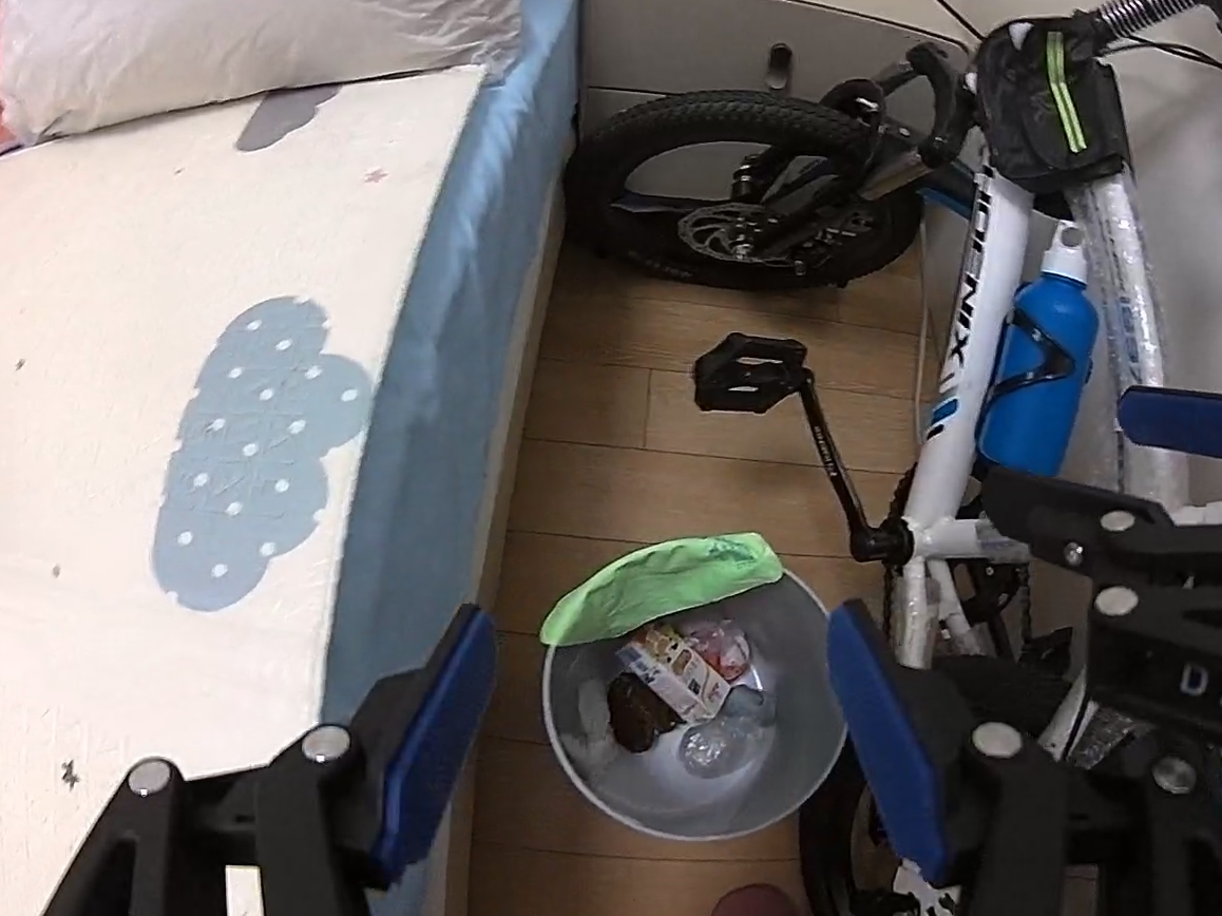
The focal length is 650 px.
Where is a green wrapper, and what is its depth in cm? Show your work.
Location: (663, 581)
Edge pixels: (541, 624), (768, 543)
Size in the image = √((768 - 541)² + (624 - 543)²) = 241 px
Real size ≈ 17.6 cm
Depth = focal length × real size / size in the image = 650 × 17.6 / 241 = 47.5 cm
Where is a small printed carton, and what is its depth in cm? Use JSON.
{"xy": [681, 684], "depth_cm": 61.9}
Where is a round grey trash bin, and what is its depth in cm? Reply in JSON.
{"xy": [694, 798], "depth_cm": 60.9}
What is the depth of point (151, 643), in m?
0.204
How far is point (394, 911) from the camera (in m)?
0.251
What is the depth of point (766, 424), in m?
0.860
